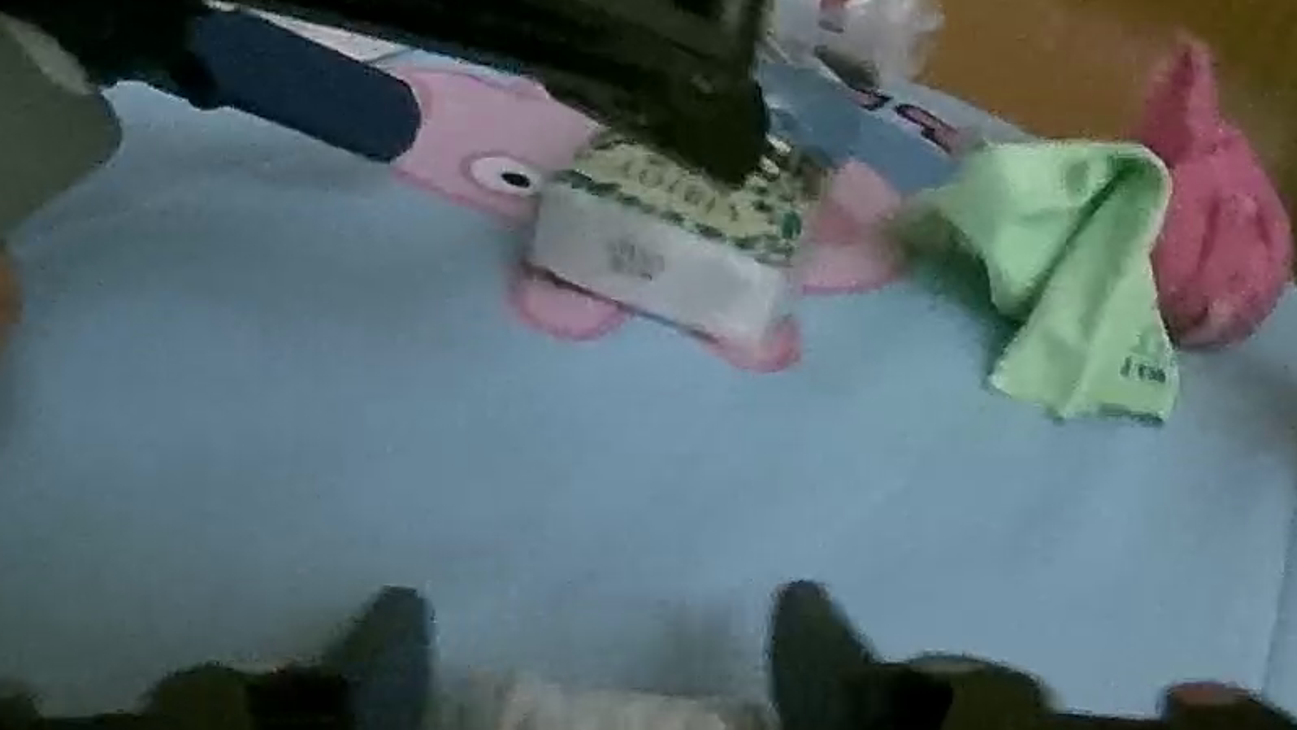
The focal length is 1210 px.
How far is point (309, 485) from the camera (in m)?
0.182
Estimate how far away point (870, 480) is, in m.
0.219
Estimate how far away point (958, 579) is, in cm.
20.0
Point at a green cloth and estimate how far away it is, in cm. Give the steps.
Pixel: (1052, 218)
Opposite edges: (1034, 141), (1046, 411)
Span in pixels = sqrt((1046 - 1034)^2 + (411 - 141)^2) = 270 px
True span: about 6.1 cm
Depth = focal length * true span / span in pixels = 1210 * 6.1 / 270 = 27.3 cm
